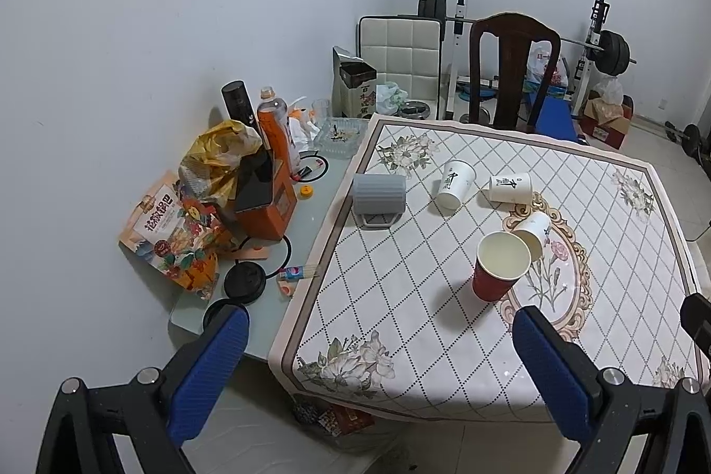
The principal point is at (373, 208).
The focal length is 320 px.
> The camera defines the axes x right, y down, z forward. What's the position of the grey mug relative to it in mm?
(-2, -34, 621)
> Estimate the camera-relative 3D coordinates of the bottle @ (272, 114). Units: mm. Axes: x right, y down, z forward.
(-225, -210, 638)
